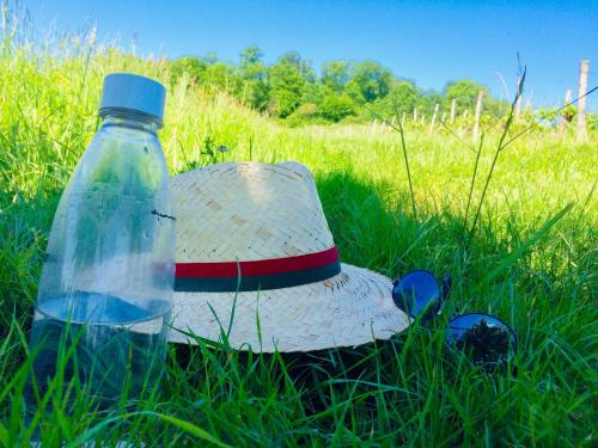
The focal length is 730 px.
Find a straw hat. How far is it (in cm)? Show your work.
Location: (269, 265)
Opposite edges: (174, 196), (389, 337)
Span in pixels = √((389 − 174)² + (337 − 196)²) = 257 px
Actual span ≈ 21.1 cm
Distance = focal length × actual span ÷ span in pixels = 730 × 21.1 ÷ 257 = 59.9 cm
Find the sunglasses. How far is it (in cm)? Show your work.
Location: (459, 327)
Opposite edges: (397, 280), (512, 358)
Span in pixels = √((512 − 397)² + (358 − 280)²) = 139 px
Actual span ≈ 10.8 cm
Distance = focal length × actual span ÷ span in pixels = 730 × 10.8 ÷ 139 = 56.7 cm
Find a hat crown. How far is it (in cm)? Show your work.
Location: (248, 213)
Opposite edges: (175, 213), (323, 213)
Span in pixels = 323 − 175 = 148 px
Actual span ≈ 12.5 cm
Distance = focal length × actual span ÷ span in pixels = 730 × 12.5 ÷ 148 = 61.7 cm
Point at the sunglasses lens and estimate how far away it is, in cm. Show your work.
Location: (482, 338)
Opposite edges: (449, 324), (514, 351)
Span in pixels = √((514 − 449)² + (351 − 324)²) = 70 px
Actual span ≈ 5.4 cm
Distance = focal length × actual span ÷ span in pixels = 730 × 5.4 ÷ 70 = 56.3 cm
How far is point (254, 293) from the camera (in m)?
0.584
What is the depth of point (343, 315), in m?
0.584
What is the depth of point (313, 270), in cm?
61.0
